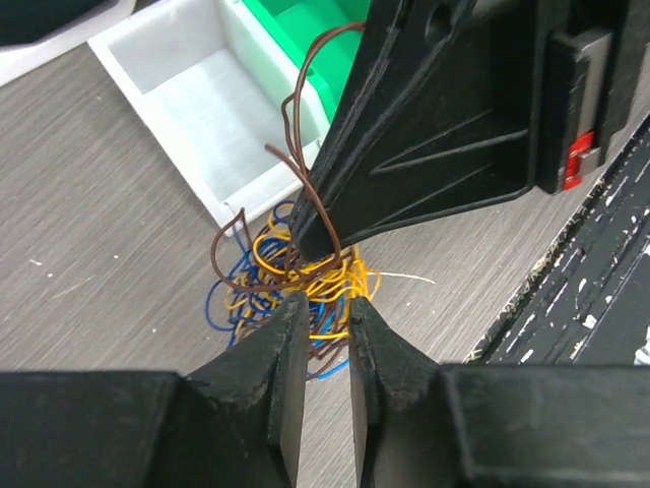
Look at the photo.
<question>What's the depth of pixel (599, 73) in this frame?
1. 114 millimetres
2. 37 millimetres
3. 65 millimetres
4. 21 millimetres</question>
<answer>1</answer>
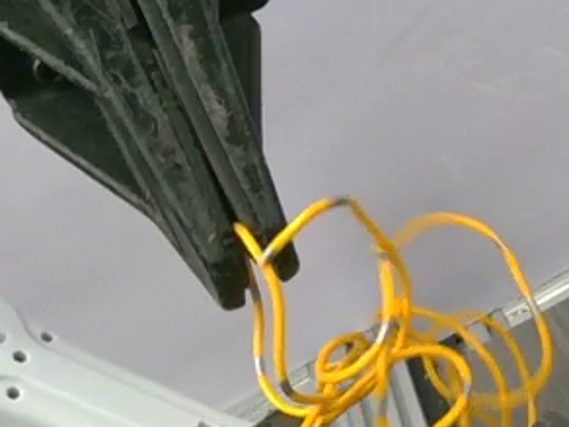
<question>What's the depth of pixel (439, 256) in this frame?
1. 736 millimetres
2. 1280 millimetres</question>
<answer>1</answer>
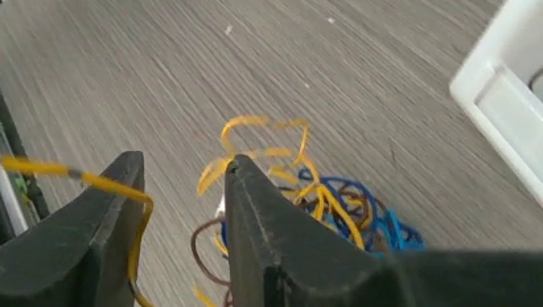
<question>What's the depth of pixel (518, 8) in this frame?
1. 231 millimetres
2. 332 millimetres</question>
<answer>1</answer>
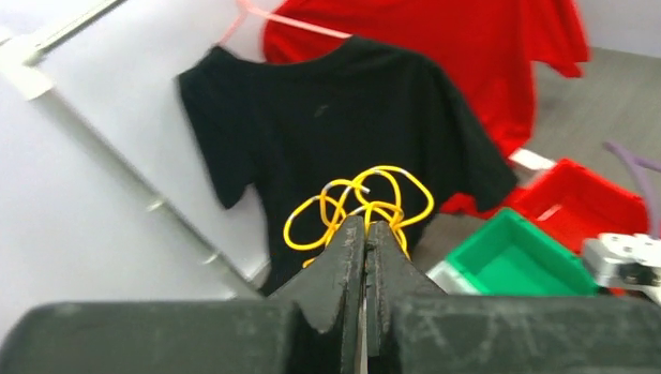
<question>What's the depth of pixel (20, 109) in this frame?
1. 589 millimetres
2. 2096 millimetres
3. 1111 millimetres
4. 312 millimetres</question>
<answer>1</answer>
